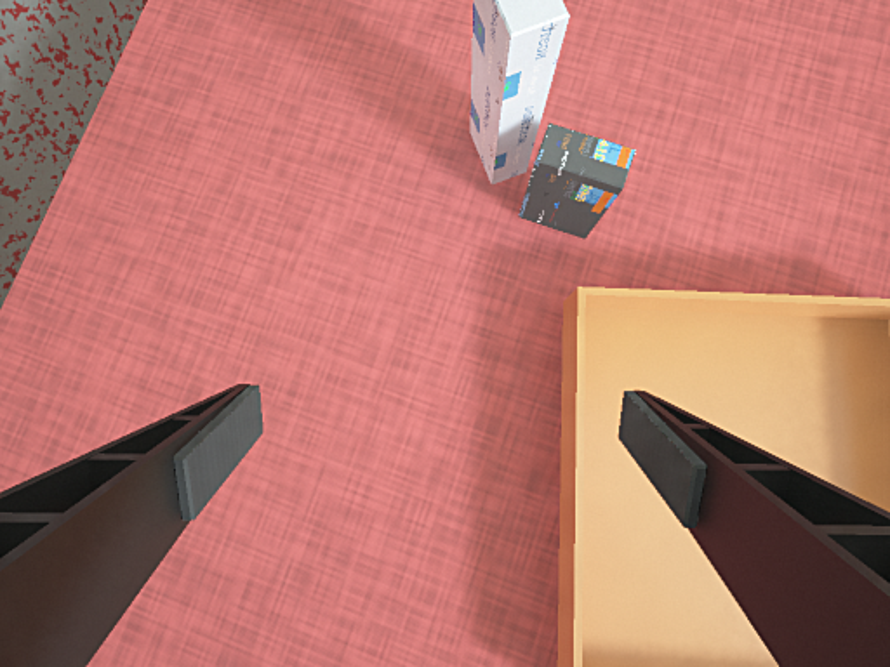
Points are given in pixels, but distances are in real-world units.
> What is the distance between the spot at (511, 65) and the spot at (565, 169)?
About 5.2 centimetres.
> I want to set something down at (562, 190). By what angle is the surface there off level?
About 90°.
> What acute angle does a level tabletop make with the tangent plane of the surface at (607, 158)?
About 0°.
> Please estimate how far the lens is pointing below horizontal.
About 82°.
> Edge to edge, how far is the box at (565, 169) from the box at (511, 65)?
About 1.0 centimetres.
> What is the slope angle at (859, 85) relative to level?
About 0°.
